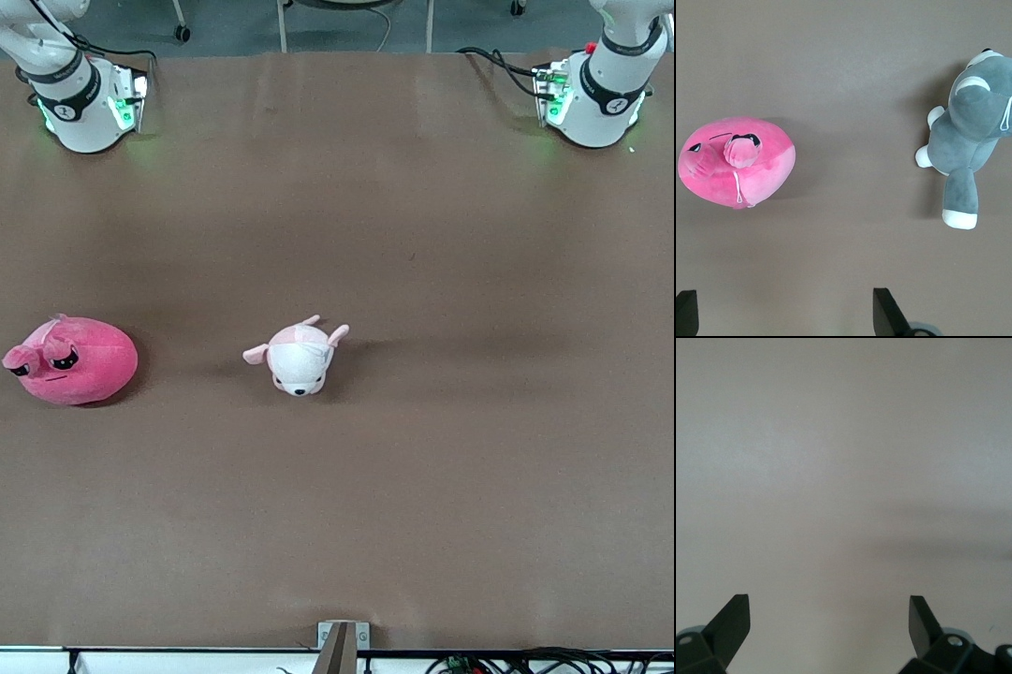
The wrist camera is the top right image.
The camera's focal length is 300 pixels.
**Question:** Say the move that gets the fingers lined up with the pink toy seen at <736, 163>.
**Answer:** 74 mm to the left, 63 mm up

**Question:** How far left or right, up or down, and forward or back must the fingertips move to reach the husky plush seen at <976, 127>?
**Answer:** 257 mm to the right, 112 mm up, 270 mm forward

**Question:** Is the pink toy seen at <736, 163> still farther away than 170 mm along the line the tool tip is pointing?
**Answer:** yes

